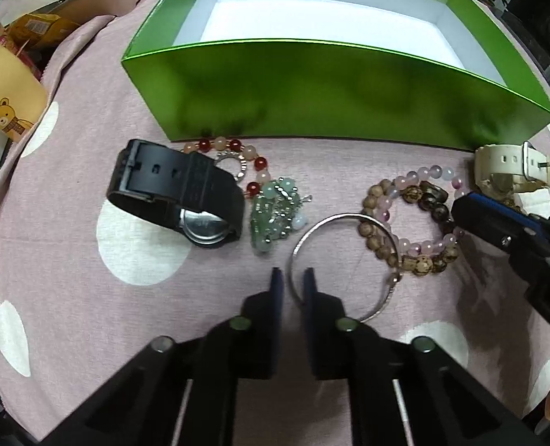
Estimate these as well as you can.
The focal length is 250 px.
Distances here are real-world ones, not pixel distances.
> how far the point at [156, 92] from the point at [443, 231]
18.4 cm
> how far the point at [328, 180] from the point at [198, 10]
18.5 cm
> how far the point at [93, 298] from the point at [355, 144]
19.6 cm
